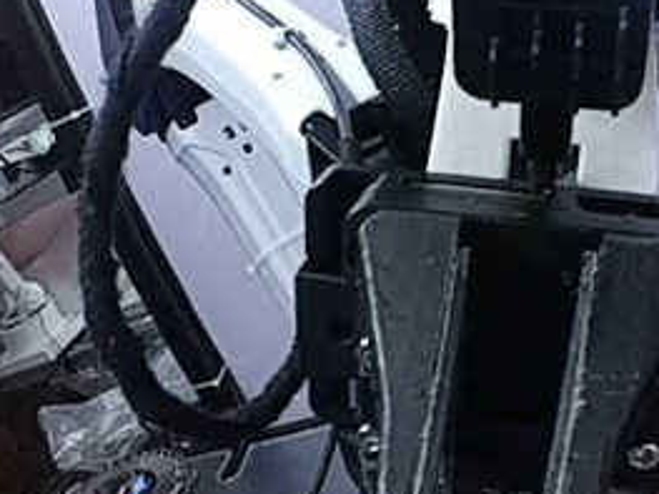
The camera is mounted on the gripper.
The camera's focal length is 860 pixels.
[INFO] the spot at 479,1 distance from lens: 5.5 in
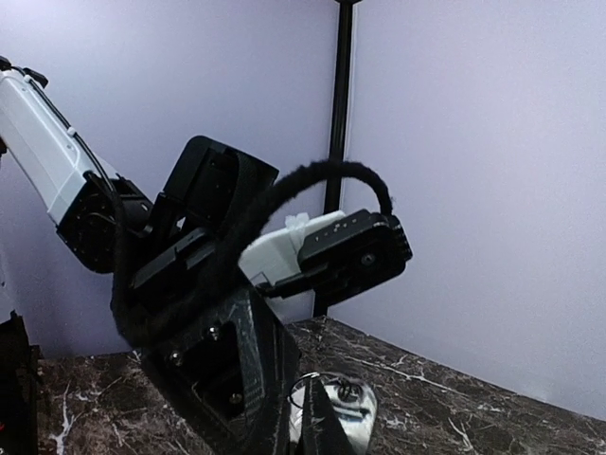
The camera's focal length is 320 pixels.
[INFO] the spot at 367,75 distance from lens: 31.9 in
